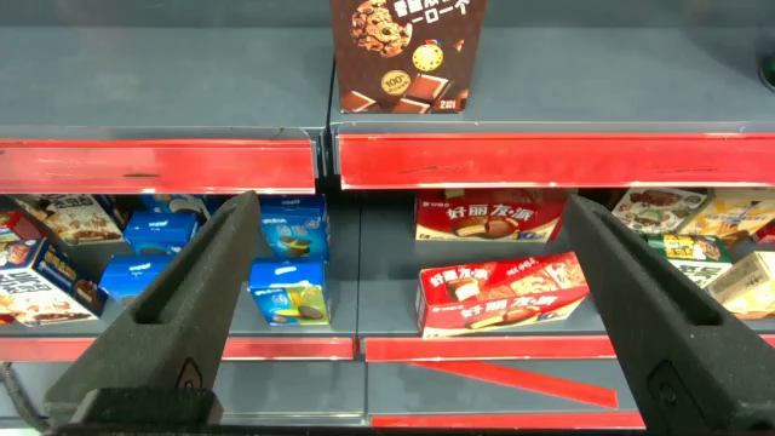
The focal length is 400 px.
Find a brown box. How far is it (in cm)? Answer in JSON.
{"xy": [405, 40], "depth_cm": 24.4}
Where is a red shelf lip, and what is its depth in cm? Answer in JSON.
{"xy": [391, 161], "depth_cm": 28.4}
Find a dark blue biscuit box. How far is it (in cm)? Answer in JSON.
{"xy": [160, 231], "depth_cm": 55.8}
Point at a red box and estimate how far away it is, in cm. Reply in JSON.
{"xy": [480, 297], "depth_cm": 52.3}
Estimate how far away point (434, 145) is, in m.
0.280
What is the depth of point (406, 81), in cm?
26.7
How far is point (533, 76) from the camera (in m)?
0.317
